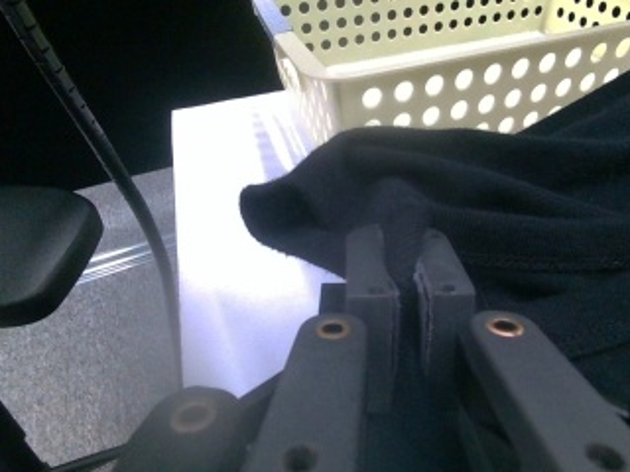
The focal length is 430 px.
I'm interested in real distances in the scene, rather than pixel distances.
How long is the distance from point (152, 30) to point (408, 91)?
3.522ft

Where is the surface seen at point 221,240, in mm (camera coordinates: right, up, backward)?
(-51, -3, -242)

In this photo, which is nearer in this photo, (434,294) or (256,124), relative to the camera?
(434,294)

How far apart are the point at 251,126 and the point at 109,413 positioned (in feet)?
2.807

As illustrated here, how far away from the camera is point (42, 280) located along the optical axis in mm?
214

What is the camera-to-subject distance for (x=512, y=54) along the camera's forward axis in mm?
189

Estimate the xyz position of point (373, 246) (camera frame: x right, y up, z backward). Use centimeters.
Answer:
(1.4, -0.3, -10.0)

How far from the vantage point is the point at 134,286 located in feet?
3.950

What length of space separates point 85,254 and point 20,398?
0.989 meters

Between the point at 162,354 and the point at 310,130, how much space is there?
2.904 feet

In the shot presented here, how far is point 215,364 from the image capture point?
186mm

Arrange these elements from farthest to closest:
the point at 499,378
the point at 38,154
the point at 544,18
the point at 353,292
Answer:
the point at 38,154 → the point at 544,18 → the point at 353,292 → the point at 499,378

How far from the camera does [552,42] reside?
0.620ft

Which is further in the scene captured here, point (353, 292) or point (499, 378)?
point (353, 292)

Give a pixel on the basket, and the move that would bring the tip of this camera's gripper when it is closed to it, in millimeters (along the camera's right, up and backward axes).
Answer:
(487, 50), offset (59, 92, -74)

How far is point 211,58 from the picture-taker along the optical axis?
112.8cm

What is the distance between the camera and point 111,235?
1.375 metres

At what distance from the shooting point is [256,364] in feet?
0.599
